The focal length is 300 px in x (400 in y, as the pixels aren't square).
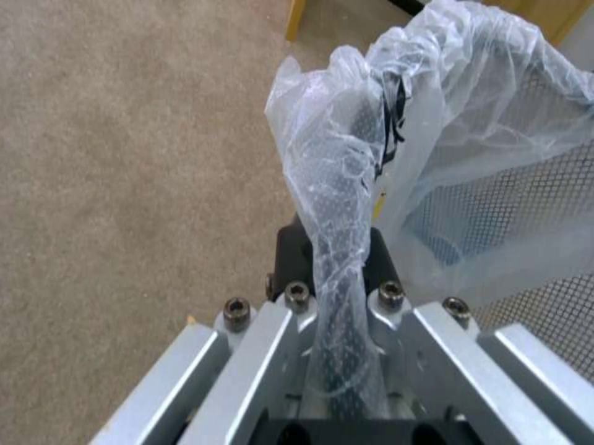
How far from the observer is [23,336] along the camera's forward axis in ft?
1.031

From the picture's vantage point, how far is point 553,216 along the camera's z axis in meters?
0.184

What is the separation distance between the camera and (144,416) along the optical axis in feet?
0.202

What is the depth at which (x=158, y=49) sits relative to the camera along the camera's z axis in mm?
594

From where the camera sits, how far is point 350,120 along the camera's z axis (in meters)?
0.105

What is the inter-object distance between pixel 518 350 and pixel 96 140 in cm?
53.3

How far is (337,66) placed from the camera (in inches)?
4.39

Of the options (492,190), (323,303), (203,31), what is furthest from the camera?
(203,31)

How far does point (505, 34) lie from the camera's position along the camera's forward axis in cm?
13.7

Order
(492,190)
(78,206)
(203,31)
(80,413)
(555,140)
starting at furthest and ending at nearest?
(203,31) > (78,206) > (80,413) > (492,190) > (555,140)

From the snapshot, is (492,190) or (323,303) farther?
(492,190)

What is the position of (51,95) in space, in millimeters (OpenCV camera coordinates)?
(-377, -149, 456)

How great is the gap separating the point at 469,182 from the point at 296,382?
151 millimetres

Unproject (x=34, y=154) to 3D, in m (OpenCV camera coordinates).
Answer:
(-0.357, -0.072, 0.406)

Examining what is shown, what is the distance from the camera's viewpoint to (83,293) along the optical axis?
13.90 inches

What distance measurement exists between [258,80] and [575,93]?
59.9 centimetres

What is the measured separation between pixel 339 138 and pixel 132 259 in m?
0.371

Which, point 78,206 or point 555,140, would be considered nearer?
point 555,140

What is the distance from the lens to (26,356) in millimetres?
308

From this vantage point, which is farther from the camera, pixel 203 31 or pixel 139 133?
pixel 203 31

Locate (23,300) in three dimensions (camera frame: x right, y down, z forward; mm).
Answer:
(-301, 63, 327)

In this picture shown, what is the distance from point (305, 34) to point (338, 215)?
0.863 m

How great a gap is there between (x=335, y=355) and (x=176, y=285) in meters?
0.353
